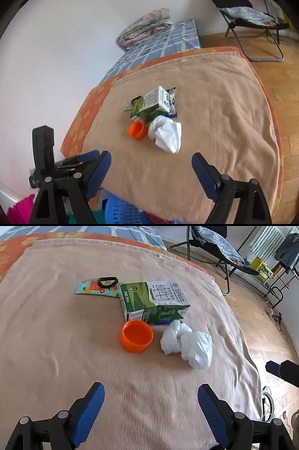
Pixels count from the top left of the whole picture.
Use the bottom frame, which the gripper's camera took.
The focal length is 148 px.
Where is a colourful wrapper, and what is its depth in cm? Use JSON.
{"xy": [94, 288], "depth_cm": 24.3}
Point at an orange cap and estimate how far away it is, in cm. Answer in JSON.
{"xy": [137, 336], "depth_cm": 22.6}
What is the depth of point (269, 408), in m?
0.71
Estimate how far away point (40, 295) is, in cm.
20.1
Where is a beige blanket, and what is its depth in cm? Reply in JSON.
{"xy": [53, 339], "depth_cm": 18.1}
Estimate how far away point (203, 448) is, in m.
0.19
